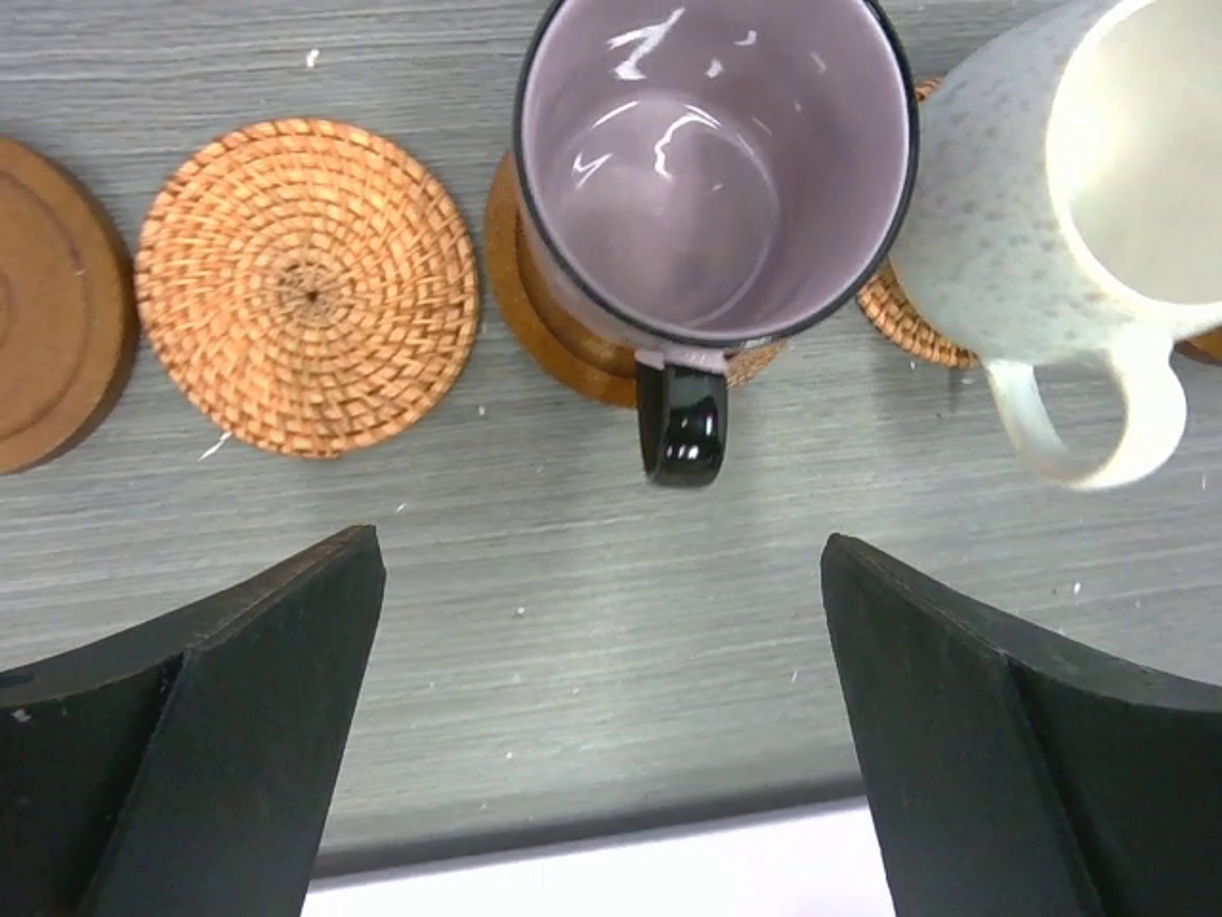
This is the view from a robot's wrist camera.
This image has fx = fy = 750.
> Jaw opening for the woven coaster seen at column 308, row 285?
Something like 4.1 inches.
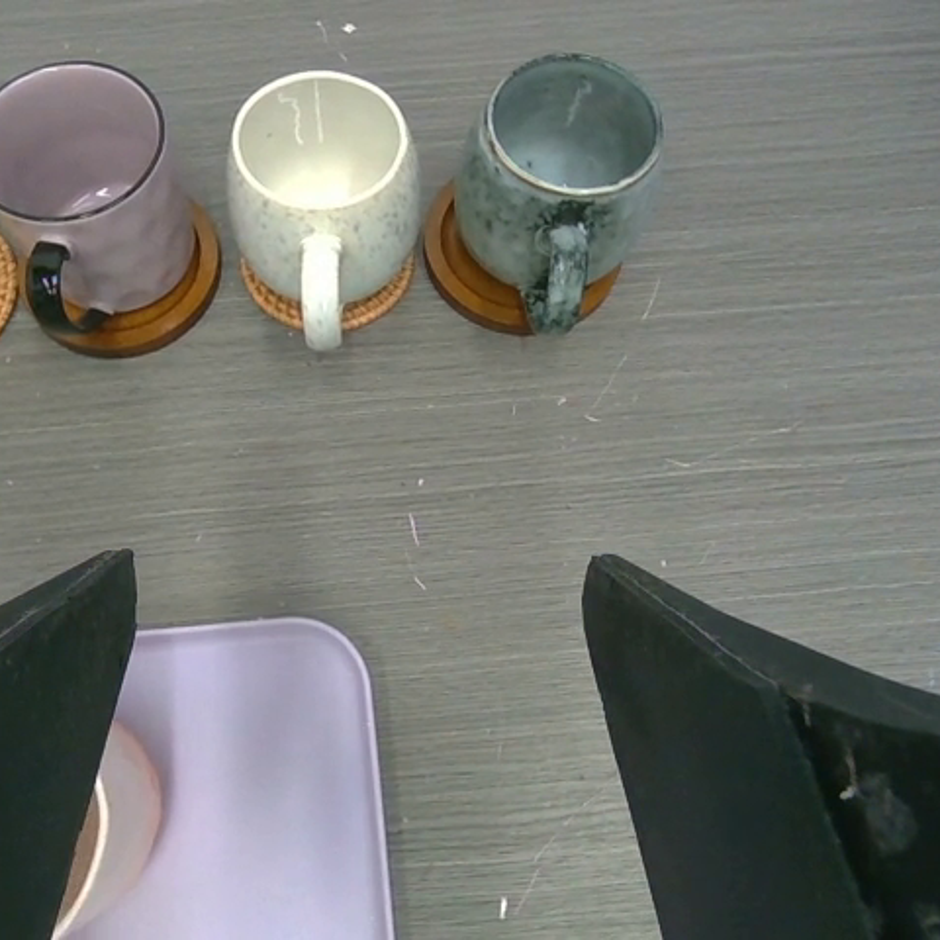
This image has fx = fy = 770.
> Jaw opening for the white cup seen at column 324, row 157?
Something like 3.4 inches.
